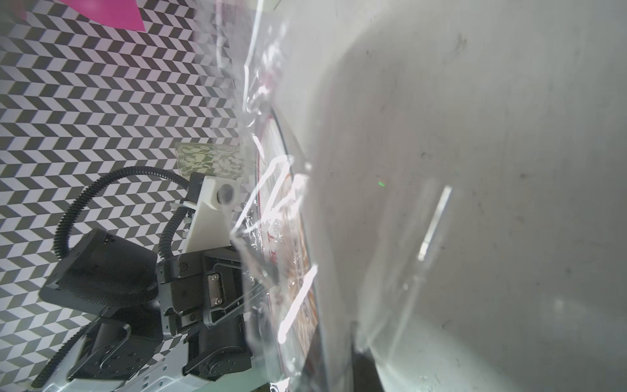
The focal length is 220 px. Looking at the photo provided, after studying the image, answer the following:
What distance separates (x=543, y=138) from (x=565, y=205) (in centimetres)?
1.7

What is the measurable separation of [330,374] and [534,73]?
0.101 metres

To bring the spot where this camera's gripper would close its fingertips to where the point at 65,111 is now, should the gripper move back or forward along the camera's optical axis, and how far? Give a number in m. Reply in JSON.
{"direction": "forward", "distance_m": 0.362}

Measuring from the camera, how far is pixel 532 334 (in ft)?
0.226

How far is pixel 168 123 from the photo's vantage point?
56.1cm

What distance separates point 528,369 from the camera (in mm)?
72

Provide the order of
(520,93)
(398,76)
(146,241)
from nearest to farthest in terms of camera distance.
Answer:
1. (520,93)
2. (398,76)
3. (146,241)

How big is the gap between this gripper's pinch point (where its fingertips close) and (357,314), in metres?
0.051

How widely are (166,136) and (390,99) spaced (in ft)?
2.081

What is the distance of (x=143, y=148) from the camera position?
537 mm

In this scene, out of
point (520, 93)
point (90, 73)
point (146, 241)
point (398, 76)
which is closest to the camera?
point (520, 93)

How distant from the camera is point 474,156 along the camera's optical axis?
0.235 feet

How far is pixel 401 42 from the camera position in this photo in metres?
0.088

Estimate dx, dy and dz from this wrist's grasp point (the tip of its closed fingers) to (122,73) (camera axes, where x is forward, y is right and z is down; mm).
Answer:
(405, -445, -316)

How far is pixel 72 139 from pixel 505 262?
2.355 ft

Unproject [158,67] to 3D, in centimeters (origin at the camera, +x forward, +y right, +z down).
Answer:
(53.6, -38.9, -29.9)

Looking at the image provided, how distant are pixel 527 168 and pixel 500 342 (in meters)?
0.058

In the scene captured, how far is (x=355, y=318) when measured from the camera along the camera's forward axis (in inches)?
5.38

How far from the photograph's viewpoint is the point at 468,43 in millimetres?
69

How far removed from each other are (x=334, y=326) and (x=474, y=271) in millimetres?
64

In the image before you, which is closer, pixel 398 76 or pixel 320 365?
pixel 320 365

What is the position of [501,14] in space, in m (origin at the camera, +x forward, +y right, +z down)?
(0.061, 0.051, -0.048)

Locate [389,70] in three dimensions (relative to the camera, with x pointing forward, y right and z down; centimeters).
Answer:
(9.4, 3.1, -5.1)

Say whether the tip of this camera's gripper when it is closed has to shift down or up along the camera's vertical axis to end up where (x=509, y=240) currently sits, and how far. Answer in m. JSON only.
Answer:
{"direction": "up", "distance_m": 0.038}

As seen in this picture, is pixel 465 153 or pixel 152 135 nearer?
pixel 465 153

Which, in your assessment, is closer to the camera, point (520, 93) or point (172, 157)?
point (520, 93)

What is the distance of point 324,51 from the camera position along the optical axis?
128mm
